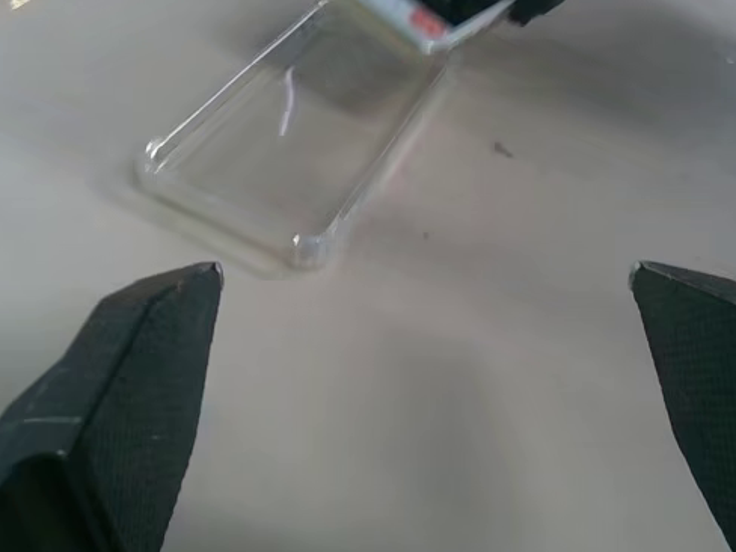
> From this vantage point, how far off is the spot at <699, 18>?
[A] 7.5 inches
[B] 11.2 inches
B
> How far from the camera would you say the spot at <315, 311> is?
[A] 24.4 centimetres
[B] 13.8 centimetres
B
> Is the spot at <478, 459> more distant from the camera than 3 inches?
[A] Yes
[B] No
A
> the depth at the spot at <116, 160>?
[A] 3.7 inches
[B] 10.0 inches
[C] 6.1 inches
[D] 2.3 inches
C
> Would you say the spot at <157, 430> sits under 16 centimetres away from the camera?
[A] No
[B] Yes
B
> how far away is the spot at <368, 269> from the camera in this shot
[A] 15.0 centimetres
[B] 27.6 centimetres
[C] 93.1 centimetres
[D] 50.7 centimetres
A
